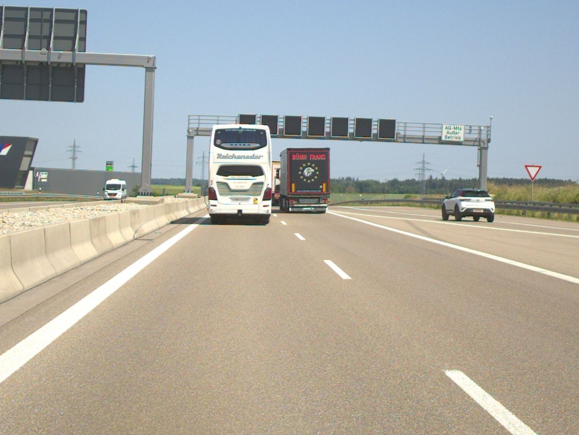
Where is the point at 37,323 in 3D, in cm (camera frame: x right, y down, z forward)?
(-280, 118, 1595)

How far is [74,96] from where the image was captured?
6539 cm

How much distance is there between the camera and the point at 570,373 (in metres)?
12.3

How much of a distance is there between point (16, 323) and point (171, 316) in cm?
202

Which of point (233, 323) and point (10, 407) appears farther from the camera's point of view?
point (233, 323)

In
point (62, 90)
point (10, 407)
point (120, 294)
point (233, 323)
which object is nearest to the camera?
point (10, 407)

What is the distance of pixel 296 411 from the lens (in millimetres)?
10039

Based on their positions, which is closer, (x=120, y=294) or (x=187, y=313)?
(x=187, y=313)

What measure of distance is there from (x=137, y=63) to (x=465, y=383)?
178 feet

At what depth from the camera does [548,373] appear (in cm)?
1234

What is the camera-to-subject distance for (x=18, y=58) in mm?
64416

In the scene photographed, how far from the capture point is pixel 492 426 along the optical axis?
9.49 m

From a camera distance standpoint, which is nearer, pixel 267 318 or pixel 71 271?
pixel 267 318

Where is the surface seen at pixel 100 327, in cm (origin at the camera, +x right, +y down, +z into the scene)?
(-205, 119, 1559)

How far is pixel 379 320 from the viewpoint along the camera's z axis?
1706cm

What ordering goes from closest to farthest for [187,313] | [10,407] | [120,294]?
[10,407] → [187,313] → [120,294]

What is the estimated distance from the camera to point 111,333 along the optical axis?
1500 centimetres

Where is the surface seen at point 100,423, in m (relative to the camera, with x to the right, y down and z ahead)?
(-1.23, 1.33, 9.31)

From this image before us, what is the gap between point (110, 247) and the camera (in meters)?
31.1

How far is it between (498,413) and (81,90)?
5689 cm

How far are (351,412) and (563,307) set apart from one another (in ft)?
31.3

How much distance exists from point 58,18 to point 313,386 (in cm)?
5593

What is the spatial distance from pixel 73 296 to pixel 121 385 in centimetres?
886
